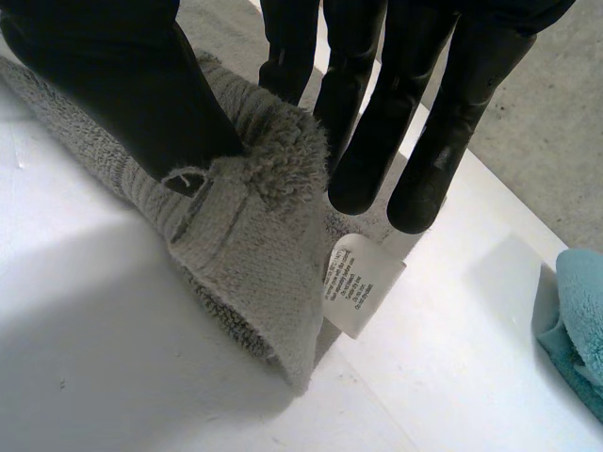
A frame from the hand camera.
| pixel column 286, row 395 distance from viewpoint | 0.153m. |
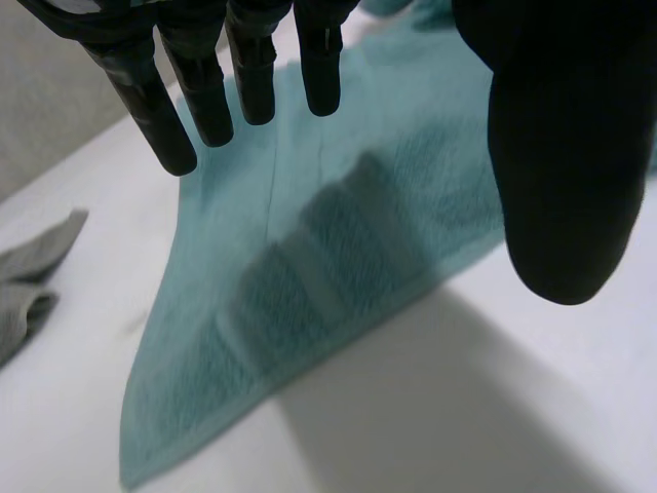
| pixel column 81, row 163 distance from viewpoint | 0.615m. |
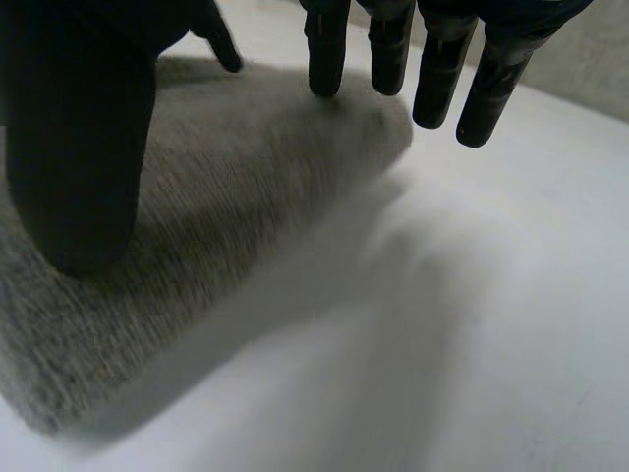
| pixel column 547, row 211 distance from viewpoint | 0.274m. |
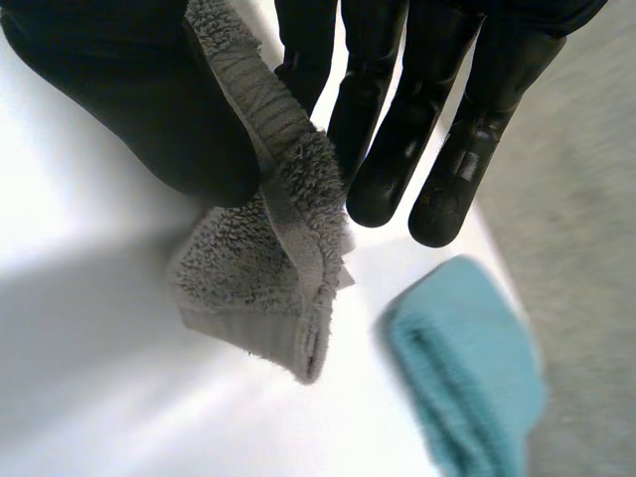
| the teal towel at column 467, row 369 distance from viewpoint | 0.344m. |
